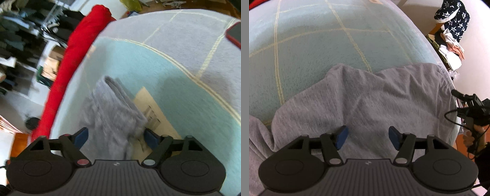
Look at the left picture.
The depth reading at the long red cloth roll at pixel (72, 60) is 0.603 m.
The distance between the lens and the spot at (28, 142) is 1.295 m.
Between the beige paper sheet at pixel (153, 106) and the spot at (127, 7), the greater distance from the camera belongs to the spot at (127, 7).
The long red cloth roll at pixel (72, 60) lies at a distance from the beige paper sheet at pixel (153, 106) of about 0.624 m.
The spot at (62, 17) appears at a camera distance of 1.108 m.
